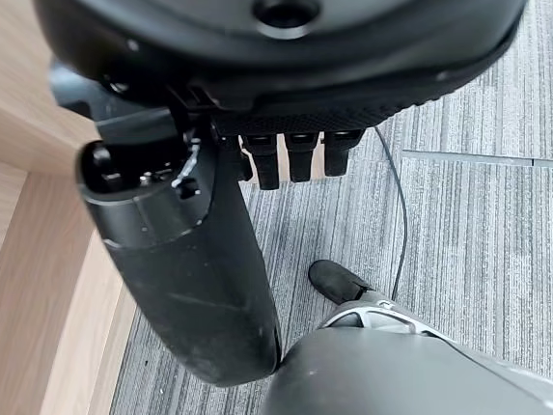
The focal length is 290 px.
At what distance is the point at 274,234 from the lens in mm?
615

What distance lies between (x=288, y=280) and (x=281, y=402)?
51.5 cm

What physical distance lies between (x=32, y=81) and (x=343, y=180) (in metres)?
0.523

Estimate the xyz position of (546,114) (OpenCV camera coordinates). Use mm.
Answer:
(546, -188, 595)

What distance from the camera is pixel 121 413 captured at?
1.806 ft

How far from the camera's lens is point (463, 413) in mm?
77

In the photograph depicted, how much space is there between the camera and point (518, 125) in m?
0.598

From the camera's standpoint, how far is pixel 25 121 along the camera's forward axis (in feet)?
0.901

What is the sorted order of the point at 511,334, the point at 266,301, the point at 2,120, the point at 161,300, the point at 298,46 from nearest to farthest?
the point at 298,46
the point at 161,300
the point at 266,301
the point at 2,120
the point at 511,334

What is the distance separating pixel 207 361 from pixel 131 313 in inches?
22.57

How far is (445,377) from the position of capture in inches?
3.68

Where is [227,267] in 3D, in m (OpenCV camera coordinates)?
(-0.013, 0.016, 0.074)

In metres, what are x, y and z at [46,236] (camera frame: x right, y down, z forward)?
(-0.437, 0.056, 0.543)

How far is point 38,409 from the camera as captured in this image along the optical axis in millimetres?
479

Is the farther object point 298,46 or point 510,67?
point 510,67

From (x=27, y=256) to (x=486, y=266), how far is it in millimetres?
863

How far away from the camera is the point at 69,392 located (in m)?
0.482

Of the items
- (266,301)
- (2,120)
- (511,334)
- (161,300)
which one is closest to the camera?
(161,300)

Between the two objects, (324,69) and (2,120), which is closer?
(324,69)

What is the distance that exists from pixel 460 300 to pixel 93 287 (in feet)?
2.187

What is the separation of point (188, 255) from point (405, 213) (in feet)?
1.911

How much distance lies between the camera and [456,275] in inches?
21.74

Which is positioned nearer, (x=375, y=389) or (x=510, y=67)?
(x=375, y=389)
